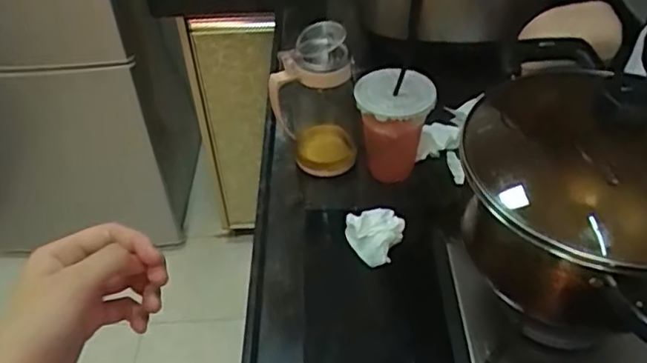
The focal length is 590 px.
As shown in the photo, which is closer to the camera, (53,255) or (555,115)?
(53,255)

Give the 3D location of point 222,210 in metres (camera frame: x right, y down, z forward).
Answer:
(-0.262, 0.074, 1.533)

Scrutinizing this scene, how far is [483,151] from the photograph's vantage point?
0.559 m

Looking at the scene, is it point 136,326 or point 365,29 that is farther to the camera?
point 365,29

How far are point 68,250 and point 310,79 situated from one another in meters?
0.374

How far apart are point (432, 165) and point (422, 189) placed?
0.156 feet

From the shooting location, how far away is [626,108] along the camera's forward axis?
0.421m

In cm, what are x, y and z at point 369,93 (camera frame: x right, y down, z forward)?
(5.4, -10.2, 68.8)

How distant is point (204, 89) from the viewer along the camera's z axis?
51.85 inches

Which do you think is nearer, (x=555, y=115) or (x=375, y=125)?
(x=555, y=115)

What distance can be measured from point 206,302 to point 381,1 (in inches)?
32.99

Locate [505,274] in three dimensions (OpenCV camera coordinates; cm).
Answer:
(16.1, 8.2, 52.3)

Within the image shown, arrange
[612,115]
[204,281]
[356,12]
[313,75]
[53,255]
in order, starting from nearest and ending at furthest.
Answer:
1. [53,255]
2. [612,115]
3. [313,75]
4. [356,12]
5. [204,281]

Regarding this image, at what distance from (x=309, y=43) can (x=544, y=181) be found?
0.292 m

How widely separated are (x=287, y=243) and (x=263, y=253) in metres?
0.040

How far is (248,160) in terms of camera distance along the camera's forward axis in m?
1.415

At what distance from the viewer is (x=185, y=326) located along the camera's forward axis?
136.3 centimetres

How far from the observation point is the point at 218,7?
1032mm

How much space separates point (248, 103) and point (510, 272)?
88.4cm

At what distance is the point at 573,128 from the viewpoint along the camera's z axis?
544 millimetres

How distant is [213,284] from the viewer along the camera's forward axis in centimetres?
143.8

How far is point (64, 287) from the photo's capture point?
31.6cm

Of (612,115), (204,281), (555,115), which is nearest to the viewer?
(612,115)
